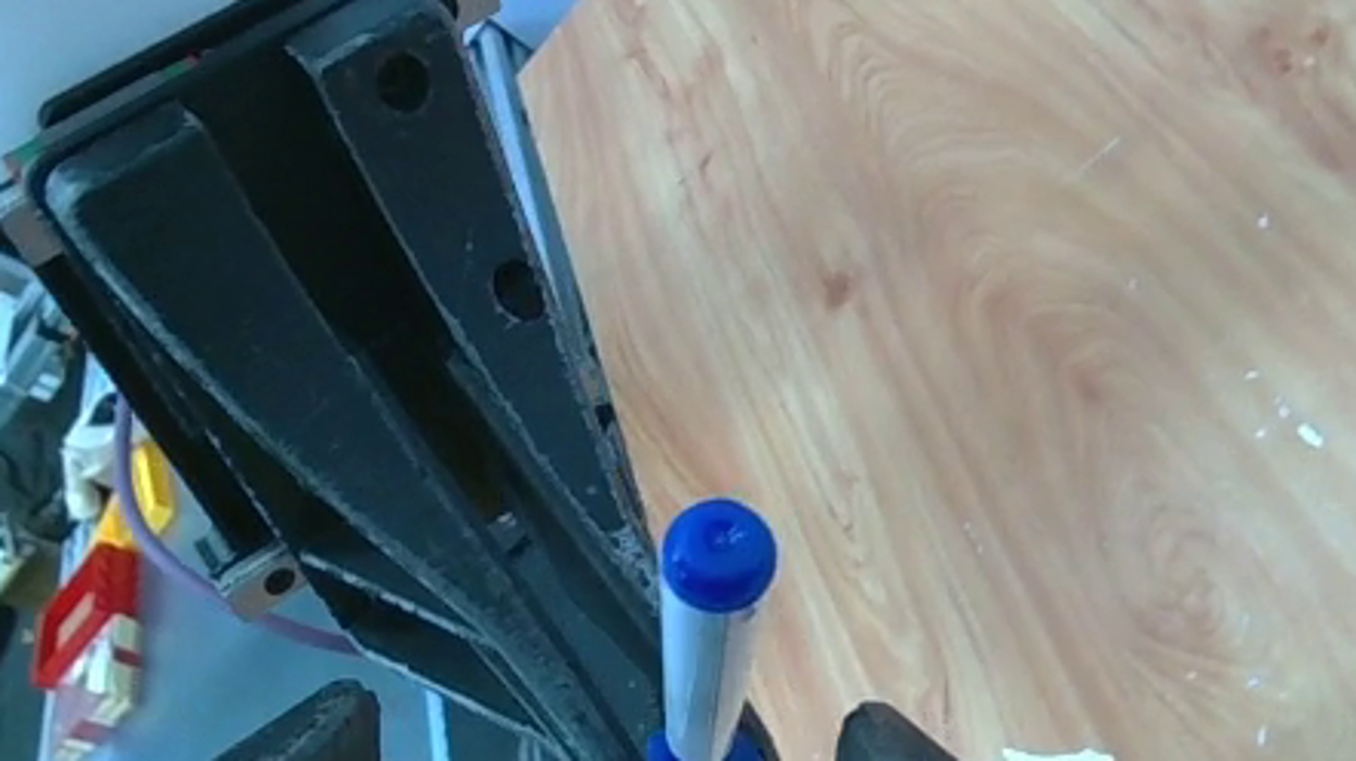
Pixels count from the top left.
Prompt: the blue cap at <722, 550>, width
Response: 1.0 centimetres

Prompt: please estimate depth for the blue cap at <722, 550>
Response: 11.7 centimetres

